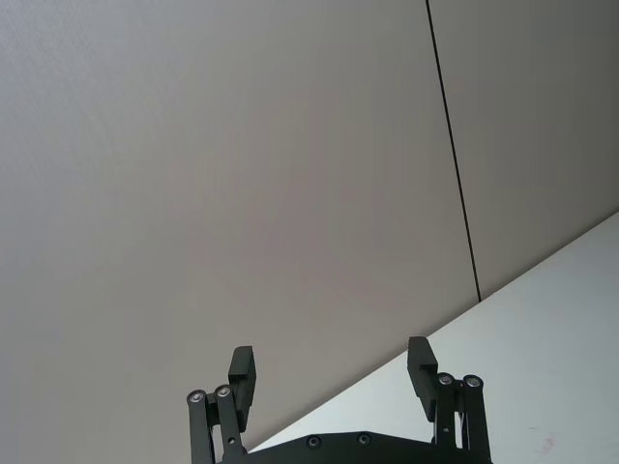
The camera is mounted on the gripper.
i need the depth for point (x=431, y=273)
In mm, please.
477
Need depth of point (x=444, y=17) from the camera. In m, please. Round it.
0.43
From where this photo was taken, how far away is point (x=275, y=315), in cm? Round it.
39
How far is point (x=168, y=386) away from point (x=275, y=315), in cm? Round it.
12
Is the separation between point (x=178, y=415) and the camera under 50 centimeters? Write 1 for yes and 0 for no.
1
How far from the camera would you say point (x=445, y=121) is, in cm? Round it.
46
